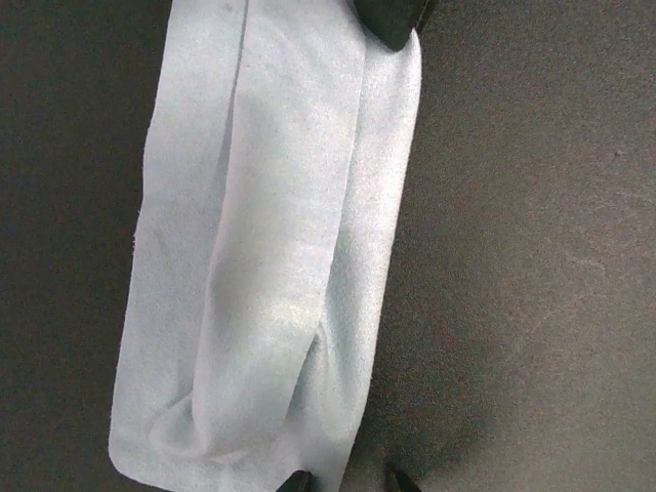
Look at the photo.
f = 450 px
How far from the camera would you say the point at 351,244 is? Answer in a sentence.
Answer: I'd say 0.098 metres.
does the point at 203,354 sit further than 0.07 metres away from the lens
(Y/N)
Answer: Y
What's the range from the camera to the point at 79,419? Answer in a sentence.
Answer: Its depth is about 0.112 metres.
